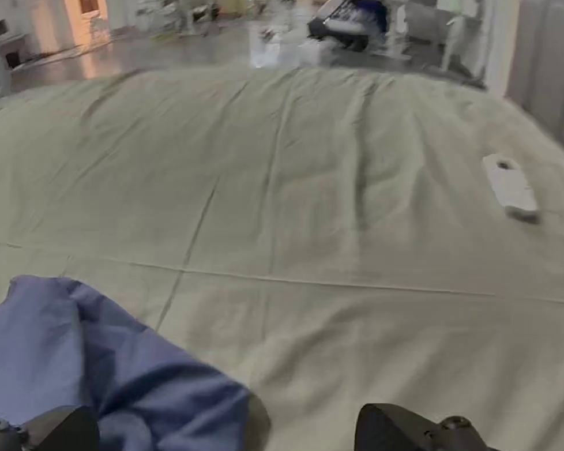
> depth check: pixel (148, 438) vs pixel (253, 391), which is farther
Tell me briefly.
pixel (253, 391)
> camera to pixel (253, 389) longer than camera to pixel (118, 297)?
No.
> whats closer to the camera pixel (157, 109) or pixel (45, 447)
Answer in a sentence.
Pixel (45, 447) is closest.
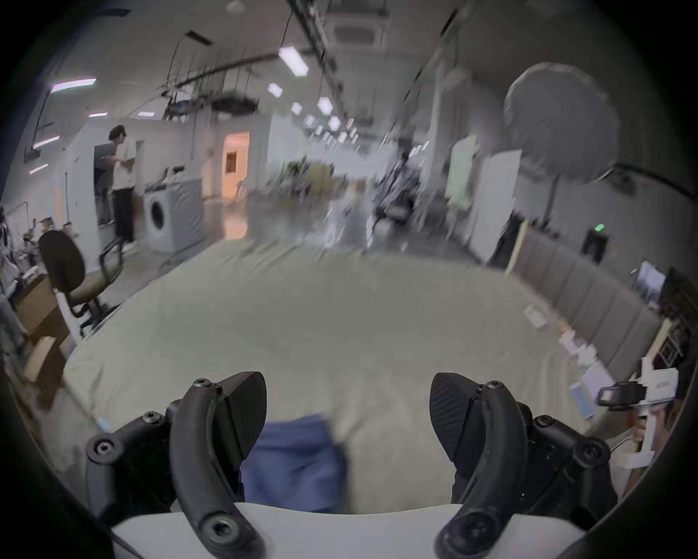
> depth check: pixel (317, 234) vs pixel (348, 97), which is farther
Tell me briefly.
pixel (348, 97)
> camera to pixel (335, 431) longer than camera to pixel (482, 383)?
No.
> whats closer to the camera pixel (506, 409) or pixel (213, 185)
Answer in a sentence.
Pixel (506, 409) is closest.
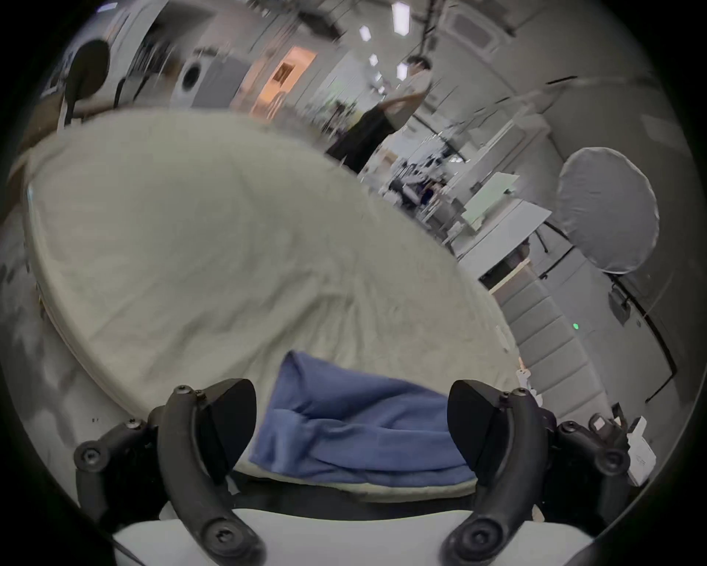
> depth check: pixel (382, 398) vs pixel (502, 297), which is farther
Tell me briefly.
pixel (502, 297)
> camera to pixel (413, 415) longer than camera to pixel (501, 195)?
No.
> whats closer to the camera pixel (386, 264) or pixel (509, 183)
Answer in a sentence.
Pixel (386, 264) is closest.
